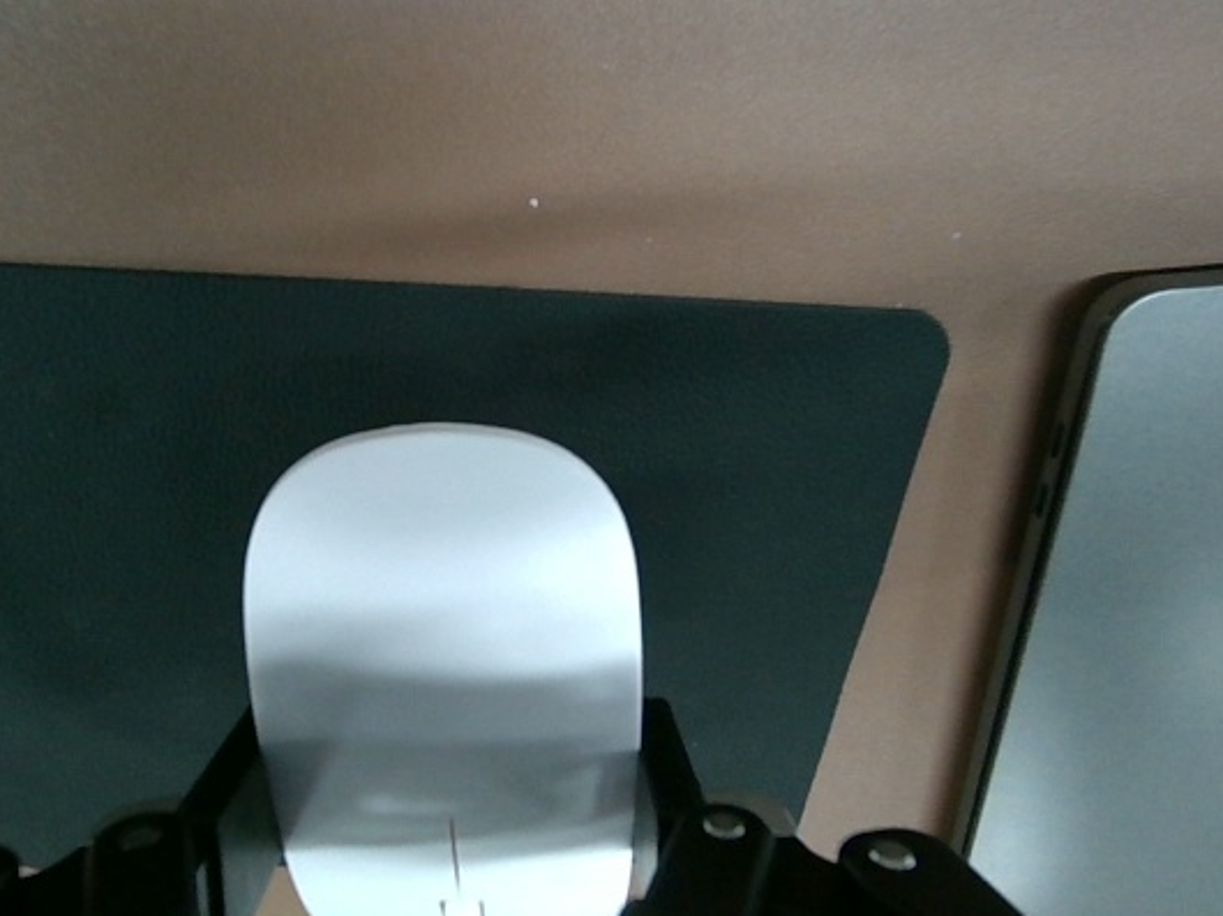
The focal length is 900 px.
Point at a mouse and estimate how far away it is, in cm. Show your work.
Pixel: (444, 670)
Edges: (250, 685), (642, 685)
Apparent span = 642 - 250 = 392 px
True span ≈ 6.1 cm
Distance from the camera = focal length × true span / apparent span = 900 × 6.1 / 392 = 14.0 cm
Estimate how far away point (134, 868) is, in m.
0.106
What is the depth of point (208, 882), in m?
0.118
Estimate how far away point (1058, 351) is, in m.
0.180
